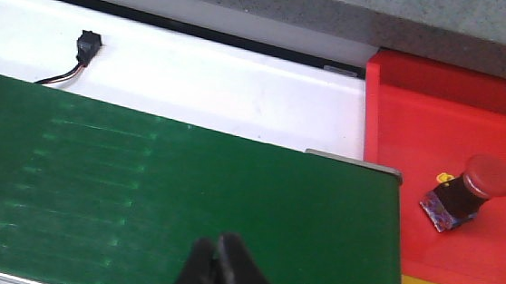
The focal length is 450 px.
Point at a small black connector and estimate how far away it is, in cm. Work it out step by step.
Location: (90, 44)
Endpoints: (77, 60), (96, 33)
Span in the image = sqrt((96 - 77)**2 + (60 - 33)**2) = 33 px
True span ~ 3.7 cm
Depth = focal length * true span / span in the image = 450 * 3.7 / 33 = 50.5 cm
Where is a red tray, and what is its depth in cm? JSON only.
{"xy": [436, 114], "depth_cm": 48.8}
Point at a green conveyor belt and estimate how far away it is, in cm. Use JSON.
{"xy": [67, 190], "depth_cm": 30.8}
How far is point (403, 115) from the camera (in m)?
0.482
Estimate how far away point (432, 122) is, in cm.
48.2
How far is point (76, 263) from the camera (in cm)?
28.1
